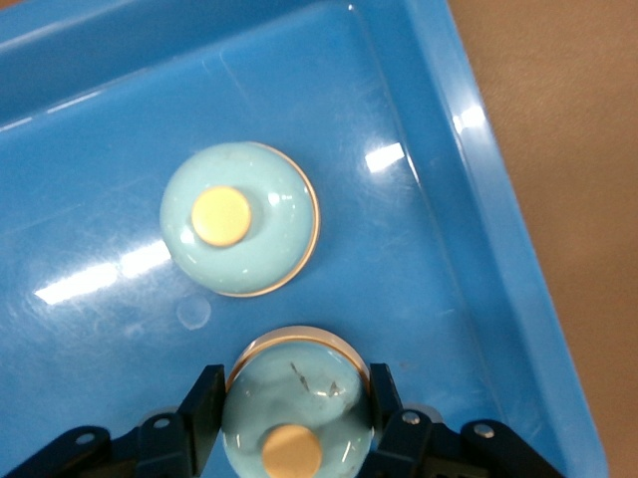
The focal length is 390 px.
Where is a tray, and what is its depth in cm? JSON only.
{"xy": [449, 209], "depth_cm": 15.7}
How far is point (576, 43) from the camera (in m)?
0.168
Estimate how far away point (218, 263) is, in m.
0.136
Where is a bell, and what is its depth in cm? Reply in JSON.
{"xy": [240, 220], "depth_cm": 12.9}
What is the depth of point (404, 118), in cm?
16.5
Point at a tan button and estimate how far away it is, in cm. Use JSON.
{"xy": [292, 454], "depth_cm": 12.7}
